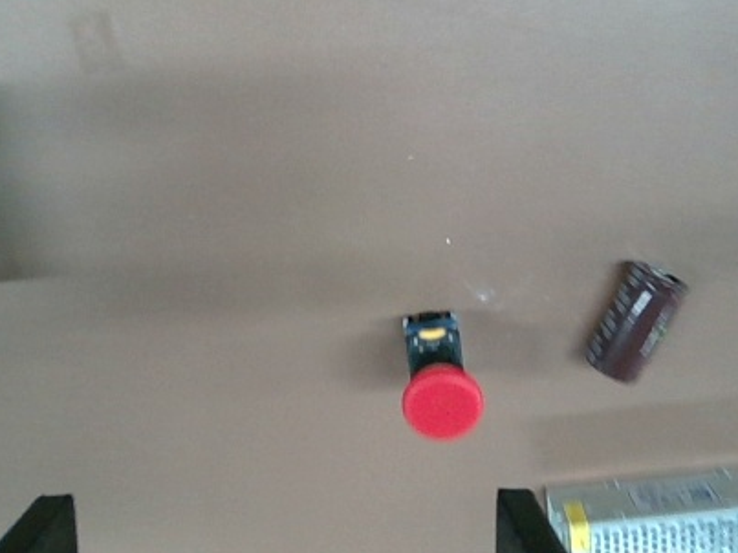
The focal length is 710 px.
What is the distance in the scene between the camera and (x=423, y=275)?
399 mm

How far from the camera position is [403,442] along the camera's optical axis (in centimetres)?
43.8

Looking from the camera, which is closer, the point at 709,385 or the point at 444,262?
the point at 444,262

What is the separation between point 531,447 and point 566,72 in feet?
0.726

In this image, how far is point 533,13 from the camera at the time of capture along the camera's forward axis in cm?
35.0

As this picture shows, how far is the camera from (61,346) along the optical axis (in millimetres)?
416

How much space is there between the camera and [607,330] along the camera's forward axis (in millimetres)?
395

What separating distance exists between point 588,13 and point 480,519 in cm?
30.5

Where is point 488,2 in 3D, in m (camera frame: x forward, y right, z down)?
(0.348, 0.059, -0.136)

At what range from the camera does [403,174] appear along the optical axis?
0.379 m

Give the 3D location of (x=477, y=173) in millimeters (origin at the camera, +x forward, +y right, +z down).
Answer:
(379, 57, -55)

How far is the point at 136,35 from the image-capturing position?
0.353 meters

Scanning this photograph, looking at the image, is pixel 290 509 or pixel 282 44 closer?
pixel 282 44

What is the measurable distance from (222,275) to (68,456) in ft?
0.532

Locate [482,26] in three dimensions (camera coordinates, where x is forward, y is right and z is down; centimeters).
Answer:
(35.2, 5.7, -12.5)

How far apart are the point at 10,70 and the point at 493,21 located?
9.92 inches

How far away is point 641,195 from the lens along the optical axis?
38.3cm

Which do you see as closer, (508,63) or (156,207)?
(508,63)

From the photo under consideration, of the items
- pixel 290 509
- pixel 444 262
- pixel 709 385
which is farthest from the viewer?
pixel 290 509

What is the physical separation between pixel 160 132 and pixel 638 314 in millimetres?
271

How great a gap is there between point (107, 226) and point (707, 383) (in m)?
0.356

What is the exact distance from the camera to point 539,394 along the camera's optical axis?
42.6 cm

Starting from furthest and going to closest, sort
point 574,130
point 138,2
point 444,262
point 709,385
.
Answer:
1. point 709,385
2. point 444,262
3. point 574,130
4. point 138,2
